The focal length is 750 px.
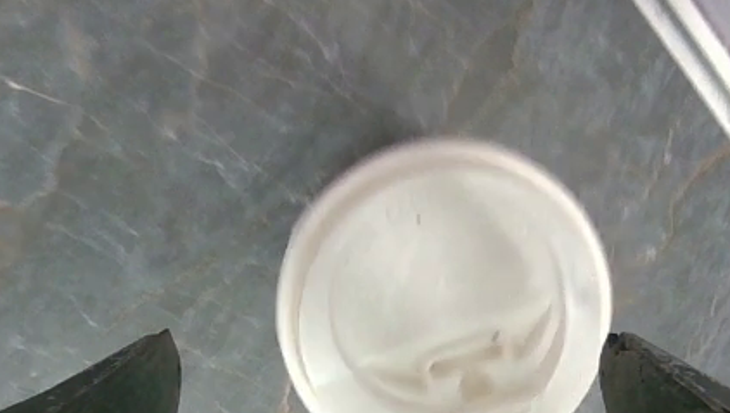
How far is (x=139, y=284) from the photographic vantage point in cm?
29.8

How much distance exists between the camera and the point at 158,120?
0.297 metres

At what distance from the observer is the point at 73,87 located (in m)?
0.294

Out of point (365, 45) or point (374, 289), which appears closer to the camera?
point (374, 289)

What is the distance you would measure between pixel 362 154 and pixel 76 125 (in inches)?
4.35

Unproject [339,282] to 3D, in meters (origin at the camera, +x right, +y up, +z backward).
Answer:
(-0.006, -0.019, -0.189)

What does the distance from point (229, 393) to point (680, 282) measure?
197mm

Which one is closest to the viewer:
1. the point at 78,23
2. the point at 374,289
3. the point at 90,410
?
the point at 90,410

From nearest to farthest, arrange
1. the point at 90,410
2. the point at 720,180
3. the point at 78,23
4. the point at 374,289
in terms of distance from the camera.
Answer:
the point at 90,410 → the point at 374,289 → the point at 78,23 → the point at 720,180

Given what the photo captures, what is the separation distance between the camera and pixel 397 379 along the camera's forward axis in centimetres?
18.7

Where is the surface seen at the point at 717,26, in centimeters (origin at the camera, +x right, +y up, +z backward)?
(14.9, 7.6, -31.6)

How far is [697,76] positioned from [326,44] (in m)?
0.156

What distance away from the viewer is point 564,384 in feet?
0.623

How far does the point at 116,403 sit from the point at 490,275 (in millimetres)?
103

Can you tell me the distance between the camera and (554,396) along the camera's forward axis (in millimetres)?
190

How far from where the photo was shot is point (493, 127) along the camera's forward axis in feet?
1.007

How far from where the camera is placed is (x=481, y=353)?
188 millimetres

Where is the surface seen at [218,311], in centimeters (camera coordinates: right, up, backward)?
(-5.8, -4.3, -30.1)

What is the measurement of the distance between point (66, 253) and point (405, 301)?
16.6 centimetres

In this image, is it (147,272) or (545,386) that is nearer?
(545,386)

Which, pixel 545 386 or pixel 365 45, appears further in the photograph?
pixel 365 45

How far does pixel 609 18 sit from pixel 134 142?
198 mm

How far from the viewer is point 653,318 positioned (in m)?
0.315
